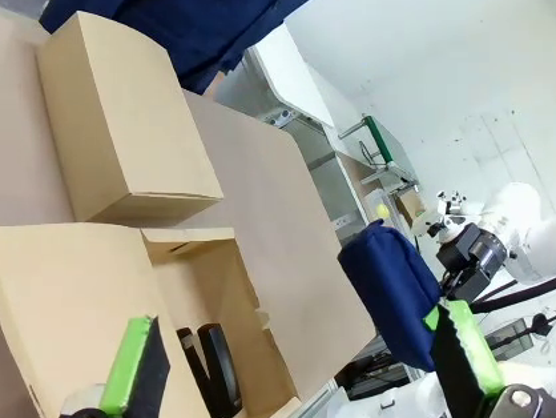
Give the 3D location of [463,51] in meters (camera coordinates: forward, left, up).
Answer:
(3.395, -1.432, 1.208)

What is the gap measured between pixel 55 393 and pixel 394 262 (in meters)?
0.461

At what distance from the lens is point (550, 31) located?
3.157 m

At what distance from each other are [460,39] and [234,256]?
3458 millimetres

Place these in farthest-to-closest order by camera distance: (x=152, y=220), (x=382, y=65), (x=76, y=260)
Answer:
(x=382, y=65), (x=152, y=220), (x=76, y=260)

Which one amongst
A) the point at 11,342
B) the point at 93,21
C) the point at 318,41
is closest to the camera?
the point at 11,342

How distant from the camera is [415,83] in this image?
3.516m

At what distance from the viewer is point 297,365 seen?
78.1 centimetres

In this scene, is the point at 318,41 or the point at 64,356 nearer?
the point at 64,356

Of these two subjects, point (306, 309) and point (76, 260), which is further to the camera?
point (306, 309)

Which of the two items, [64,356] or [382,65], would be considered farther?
[382,65]

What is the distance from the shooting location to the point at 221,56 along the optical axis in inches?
34.17

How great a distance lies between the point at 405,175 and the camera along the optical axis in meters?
2.401

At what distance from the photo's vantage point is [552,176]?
3067 millimetres

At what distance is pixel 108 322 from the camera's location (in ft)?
1.130

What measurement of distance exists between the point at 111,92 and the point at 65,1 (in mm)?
204

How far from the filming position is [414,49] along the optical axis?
133.12 inches

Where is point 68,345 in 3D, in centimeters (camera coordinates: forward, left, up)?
(29.5, 14.0, -9.2)

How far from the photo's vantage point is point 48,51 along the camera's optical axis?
516mm

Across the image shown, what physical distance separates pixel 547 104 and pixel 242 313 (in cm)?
335.7

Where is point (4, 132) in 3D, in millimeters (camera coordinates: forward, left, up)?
(447, 287, 79)

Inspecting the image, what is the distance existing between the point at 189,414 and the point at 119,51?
41.5 cm

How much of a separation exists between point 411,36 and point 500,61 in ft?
2.452
